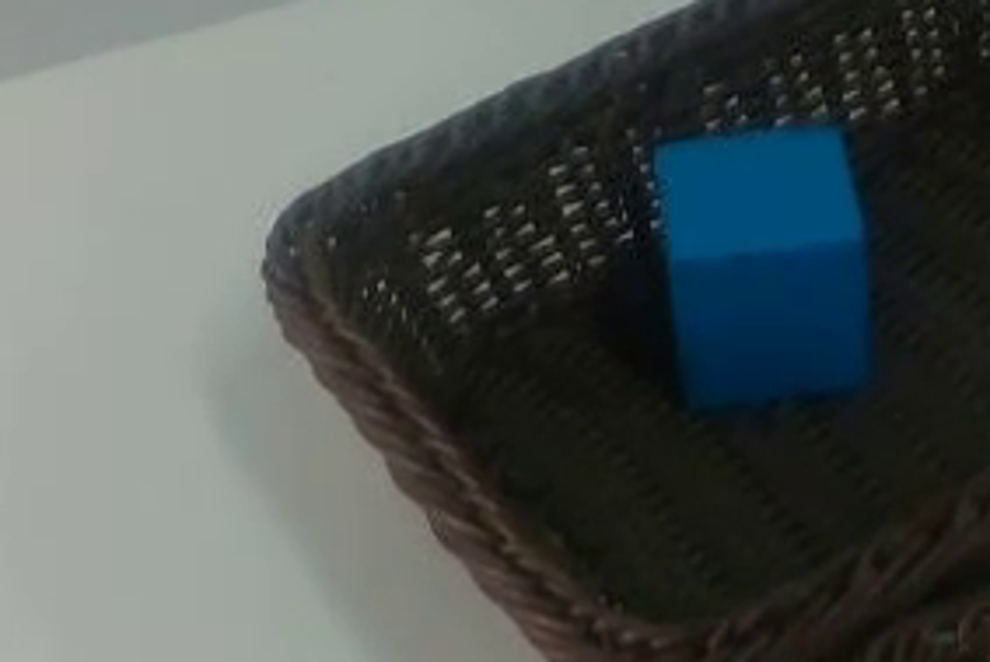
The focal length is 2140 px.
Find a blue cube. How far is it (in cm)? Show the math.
Position in the image: (760, 208)
Edge pixels: (751, 136), (781, 397)
Span in pixels = sqrt((781 - 751)**2 + (397 - 136)**2) = 263 px
Actual span ~ 6.7 cm
Depth = focal length * actual span / span in pixels = 2140 * 6.7 / 263 = 54.5 cm
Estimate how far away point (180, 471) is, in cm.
58.5
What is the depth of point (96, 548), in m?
0.570
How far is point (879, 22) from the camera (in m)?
0.607
